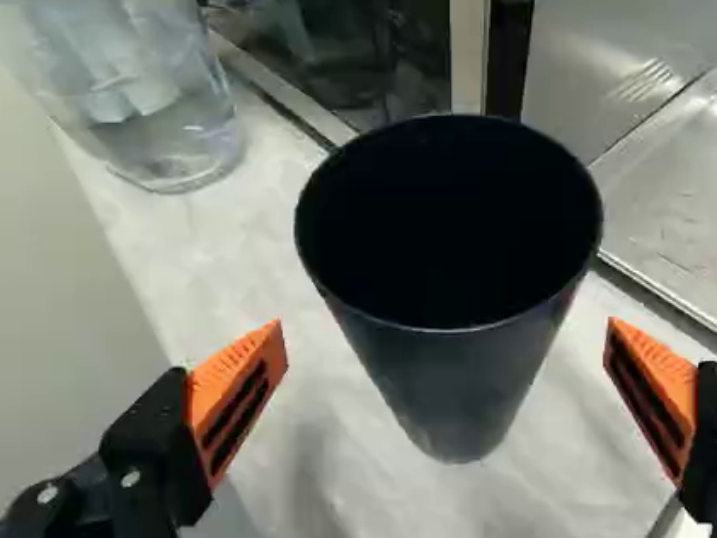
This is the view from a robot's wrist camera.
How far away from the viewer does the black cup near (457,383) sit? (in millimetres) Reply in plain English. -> The depth of the black cup near (457,383) is 112 mm.
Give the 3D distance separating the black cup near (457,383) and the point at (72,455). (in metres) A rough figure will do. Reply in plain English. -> The 3D distance between the black cup near (457,383) and the point at (72,455) comes to 1.28 m.
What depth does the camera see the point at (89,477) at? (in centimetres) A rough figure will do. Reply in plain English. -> In camera coordinates, the point at (89,477) has a depth of 12 cm.
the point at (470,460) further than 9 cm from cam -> yes
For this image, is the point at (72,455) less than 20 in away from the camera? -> no
